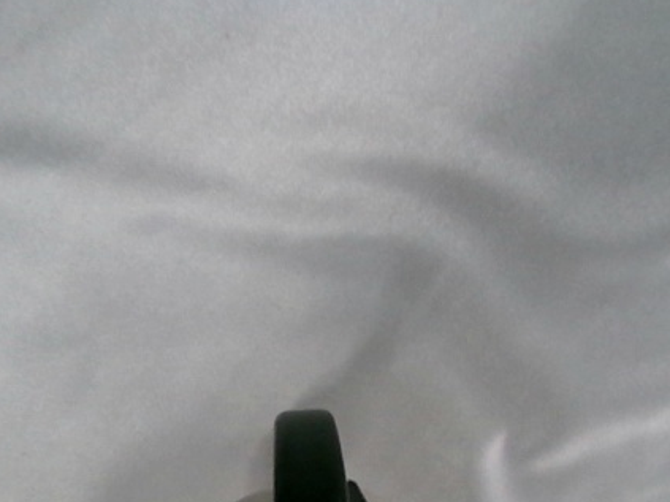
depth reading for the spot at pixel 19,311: 227 mm
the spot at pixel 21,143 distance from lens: 218 mm
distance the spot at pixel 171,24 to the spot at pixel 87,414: 145 mm
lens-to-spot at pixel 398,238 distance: 225 mm
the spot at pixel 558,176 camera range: 222 mm
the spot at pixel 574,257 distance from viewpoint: 227 mm
